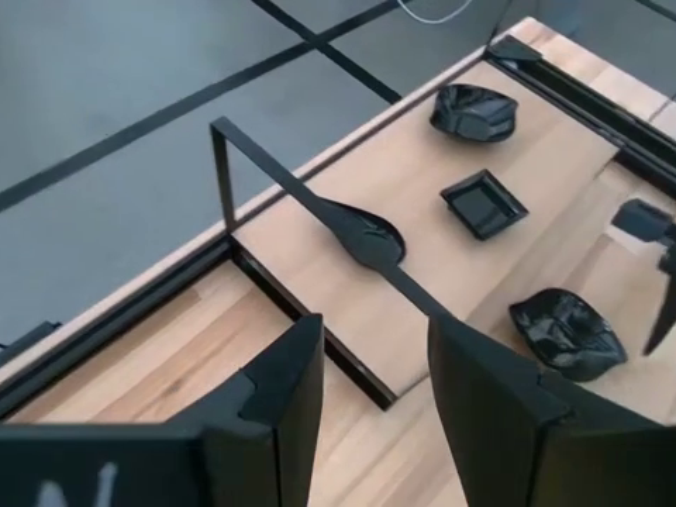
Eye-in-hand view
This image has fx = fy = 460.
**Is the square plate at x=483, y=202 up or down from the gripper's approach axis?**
down

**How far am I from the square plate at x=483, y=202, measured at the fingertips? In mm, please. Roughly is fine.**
360

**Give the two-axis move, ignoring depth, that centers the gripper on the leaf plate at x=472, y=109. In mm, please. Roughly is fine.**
127 to the right and 40 up

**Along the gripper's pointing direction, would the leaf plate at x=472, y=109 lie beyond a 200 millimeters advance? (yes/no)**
Yes.

